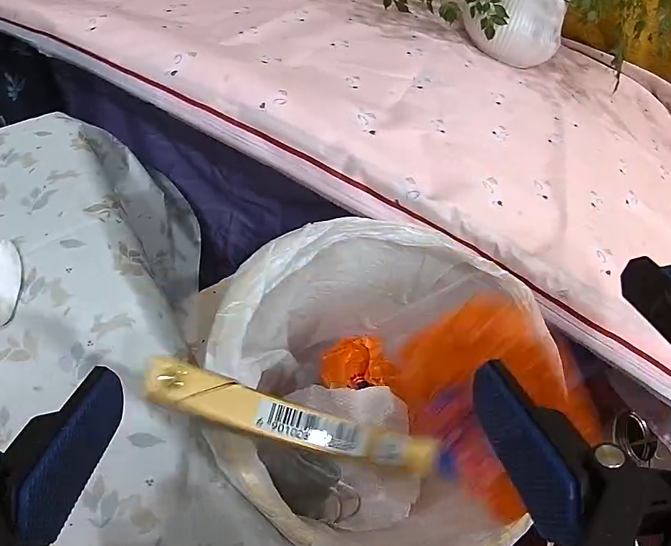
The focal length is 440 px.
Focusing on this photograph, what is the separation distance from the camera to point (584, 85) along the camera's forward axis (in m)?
0.63

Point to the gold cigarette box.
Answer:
(286, 418)

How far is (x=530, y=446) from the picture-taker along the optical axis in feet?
0.27

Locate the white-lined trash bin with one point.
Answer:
(250,289)

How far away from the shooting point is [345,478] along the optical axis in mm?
346

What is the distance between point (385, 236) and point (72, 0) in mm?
540

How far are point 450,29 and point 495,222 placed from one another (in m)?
0.45

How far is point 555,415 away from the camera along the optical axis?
0.09 metres

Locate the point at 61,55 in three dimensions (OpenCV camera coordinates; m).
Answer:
(-0.316, -0.250, 0.395)

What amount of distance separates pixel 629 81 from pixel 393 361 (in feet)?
2.40

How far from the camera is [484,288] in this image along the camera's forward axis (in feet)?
1.11

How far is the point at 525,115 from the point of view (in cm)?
48.1

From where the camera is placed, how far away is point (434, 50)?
1.755 ft

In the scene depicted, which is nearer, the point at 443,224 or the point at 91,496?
the point at 91,496

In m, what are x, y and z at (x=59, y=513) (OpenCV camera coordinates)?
(-0.054, 0.051, 0.067)

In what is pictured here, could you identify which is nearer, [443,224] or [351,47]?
[443,224]

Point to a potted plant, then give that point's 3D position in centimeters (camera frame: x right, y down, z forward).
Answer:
(519, 13), at (26.5, -35.0, 49.7)

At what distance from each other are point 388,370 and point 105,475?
0.30 meters

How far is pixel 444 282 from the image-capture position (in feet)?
1.18

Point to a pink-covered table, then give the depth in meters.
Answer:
[365,95], 0.419 meters

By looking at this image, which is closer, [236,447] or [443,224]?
[236,447]
